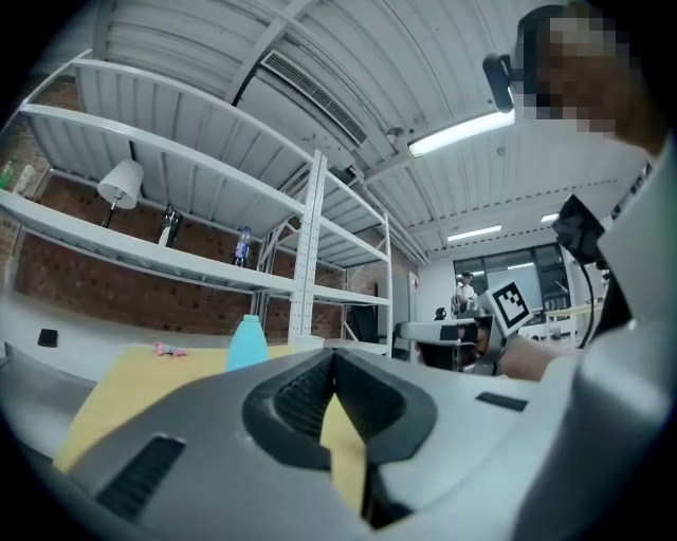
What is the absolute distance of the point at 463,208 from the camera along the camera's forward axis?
2619mm

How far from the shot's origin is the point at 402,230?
9.625 ft

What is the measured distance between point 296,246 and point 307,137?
45.64 inches

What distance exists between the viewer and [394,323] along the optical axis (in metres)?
2.172

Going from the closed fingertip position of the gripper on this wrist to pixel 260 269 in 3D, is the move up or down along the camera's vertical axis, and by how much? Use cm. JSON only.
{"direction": "up", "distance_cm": 5.4}

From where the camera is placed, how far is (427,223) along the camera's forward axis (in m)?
3.232

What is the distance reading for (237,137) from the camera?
2.381 ft

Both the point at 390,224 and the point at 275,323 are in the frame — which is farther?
the point at 390,224

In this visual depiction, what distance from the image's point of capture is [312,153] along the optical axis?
154.8 cm

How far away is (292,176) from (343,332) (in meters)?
1.601

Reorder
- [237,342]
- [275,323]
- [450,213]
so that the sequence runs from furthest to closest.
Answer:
[450,213] → [275,323] → [237,342]

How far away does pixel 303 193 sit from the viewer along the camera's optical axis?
1007 millimetres

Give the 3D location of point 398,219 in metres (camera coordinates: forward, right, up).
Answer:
(3.264, 1.304, 1.109)

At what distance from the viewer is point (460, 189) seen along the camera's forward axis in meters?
2.180

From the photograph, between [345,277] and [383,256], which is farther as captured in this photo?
[345,277]

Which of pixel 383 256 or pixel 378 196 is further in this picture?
pixel 378 196

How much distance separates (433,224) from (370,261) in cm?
249.5

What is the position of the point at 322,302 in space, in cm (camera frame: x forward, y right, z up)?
(167.6, -17.2, -35.0)

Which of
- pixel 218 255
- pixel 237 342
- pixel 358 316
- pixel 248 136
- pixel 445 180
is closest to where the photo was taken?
pixel 237 342

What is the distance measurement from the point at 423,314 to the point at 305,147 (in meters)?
5.036

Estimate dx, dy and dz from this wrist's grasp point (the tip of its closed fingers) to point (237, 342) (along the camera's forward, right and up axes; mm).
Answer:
(109, -170, -64)

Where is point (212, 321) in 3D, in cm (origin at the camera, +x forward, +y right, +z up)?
(90.1, -86.4, -35.6)

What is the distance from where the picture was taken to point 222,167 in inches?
20.35

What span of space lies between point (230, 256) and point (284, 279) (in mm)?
711

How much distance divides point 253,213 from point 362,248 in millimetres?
856

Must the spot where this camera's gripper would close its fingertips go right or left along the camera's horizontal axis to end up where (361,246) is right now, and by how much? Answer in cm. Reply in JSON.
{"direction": "right", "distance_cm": 17.1}

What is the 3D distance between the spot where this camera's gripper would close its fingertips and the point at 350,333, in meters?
1.684
